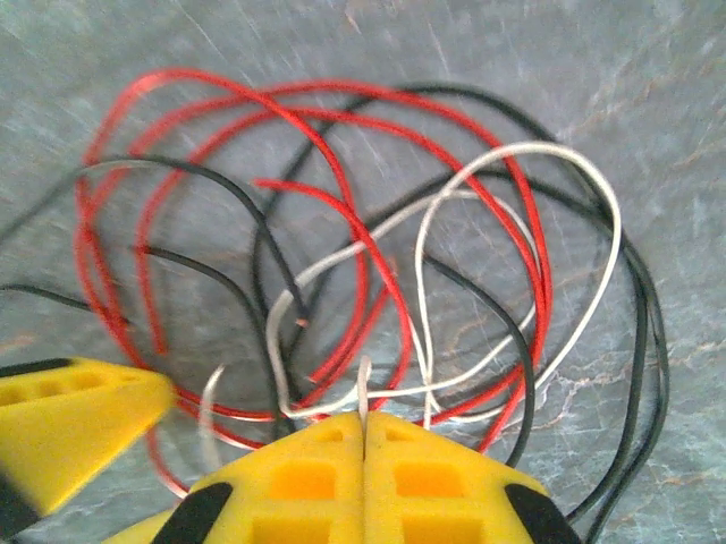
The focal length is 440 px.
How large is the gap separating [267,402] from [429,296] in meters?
0.080

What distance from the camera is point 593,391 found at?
0.526ft

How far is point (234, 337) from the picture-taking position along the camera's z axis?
180 millimetres

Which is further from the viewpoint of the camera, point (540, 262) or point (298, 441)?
point (540, 262)

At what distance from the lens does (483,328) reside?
163mm

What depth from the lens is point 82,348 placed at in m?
0.192

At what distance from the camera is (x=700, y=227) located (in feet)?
0.482

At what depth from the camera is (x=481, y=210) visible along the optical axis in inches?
6.19

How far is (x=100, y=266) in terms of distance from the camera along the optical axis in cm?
18.2

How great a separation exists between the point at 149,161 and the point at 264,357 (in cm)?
9.0

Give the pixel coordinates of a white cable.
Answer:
(516,153)

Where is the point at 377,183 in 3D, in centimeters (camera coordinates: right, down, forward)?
(0.3, -3.1, 16.1)

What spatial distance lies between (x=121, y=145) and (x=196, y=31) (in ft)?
0.175

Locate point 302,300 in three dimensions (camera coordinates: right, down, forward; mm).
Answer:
(-25, 12, 167)

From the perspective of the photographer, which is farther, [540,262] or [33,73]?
[33,73]

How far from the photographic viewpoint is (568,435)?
6.46 inches

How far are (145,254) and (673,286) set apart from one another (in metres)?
0.198
